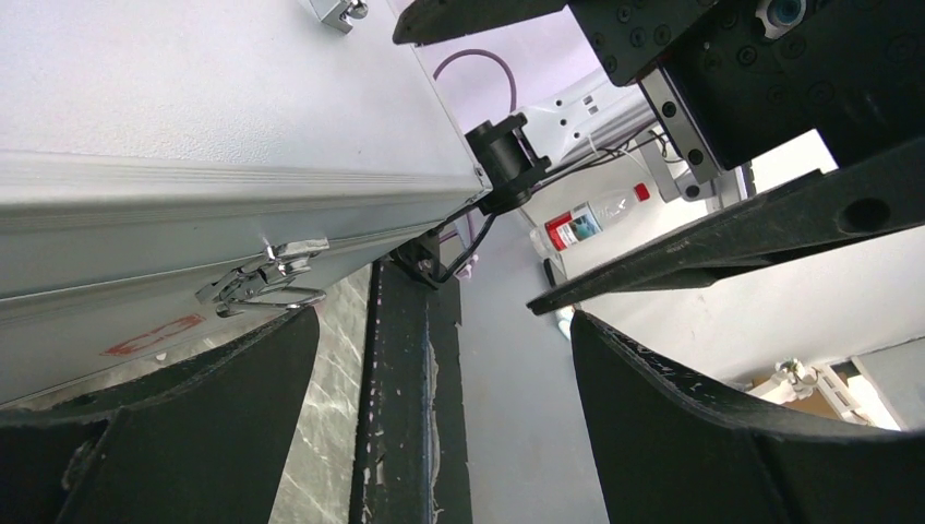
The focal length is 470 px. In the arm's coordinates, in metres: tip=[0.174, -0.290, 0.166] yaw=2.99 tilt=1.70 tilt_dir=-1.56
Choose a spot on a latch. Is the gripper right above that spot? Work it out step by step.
Latch: pixel (264, 277)
Where the gripper would land: (440, 320)
Error right in the picture ≈ -0.043 m
Error up in the picture ≈ 0.008 m
Picture right, in the arm's axes = (cos(yaw), sin(yaw)) = (cos(2.99), sin(2.99)) = (-0.989, 0.151)
Picture up, in the arm's axes = (-sin(yaw), cos(yaw)) = (-0.151, -0.989)
Move = error right × picture right + error up × picture up = -0.043 × (-0.989, 0.151) + 0.008 × (-0.151, -0.989) = (0.041, -0.014) m
New position = tip + move = (0.174, -0.290) + (0.041, -0.014) = (0.215, -0.304) m
Distance to move = √(0.041² + (-0.014)²) = 0.043 m
Lined up (within 0.02 m)? 0.043 ≥ 0.02, so no
